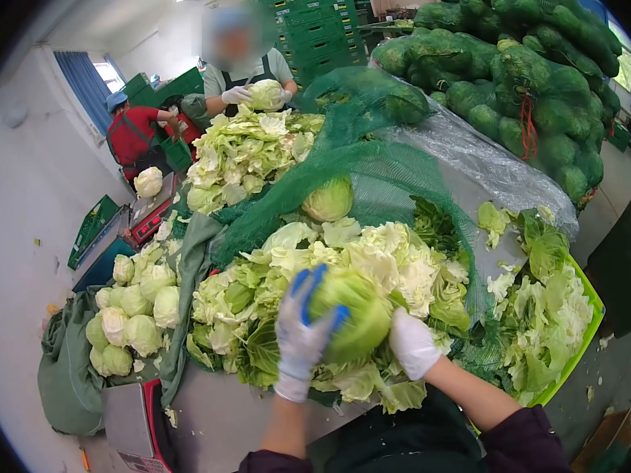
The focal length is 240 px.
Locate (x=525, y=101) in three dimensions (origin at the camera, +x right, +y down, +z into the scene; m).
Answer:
(0.661, -0.453, 0.458)

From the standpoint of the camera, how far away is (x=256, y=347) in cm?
47.1

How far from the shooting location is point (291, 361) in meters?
0.317

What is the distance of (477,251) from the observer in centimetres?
52.2

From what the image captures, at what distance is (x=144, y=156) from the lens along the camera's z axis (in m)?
1.296

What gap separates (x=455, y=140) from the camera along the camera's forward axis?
2.469 feet

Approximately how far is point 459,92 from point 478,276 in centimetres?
74.2

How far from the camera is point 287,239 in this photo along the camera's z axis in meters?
0.573

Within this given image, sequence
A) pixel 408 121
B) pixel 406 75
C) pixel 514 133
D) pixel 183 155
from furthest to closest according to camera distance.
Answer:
pixel 183 155 → pixel 406 75 → pixel 408 121 → pixel 514 133

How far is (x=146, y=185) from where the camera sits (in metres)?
0.893

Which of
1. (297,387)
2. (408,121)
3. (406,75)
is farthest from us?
(406,75)

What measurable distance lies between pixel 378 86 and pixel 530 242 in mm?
890

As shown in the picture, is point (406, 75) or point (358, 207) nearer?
point (358, 207)

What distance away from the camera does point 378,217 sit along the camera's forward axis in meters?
0.672

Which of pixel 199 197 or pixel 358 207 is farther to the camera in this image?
pixel 199 197

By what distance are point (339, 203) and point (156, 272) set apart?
60.4 centimetres

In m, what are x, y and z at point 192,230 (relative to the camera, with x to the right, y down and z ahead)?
(-0.373, -0.020, 0.670)

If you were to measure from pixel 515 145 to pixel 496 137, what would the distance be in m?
0.090

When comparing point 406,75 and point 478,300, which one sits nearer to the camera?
point 478,300

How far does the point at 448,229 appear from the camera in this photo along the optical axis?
534 millimetres

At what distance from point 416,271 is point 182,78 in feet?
10.933

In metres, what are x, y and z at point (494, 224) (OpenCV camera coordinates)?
(0.486, -0.038, 0.527)

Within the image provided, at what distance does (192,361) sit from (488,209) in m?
0.943
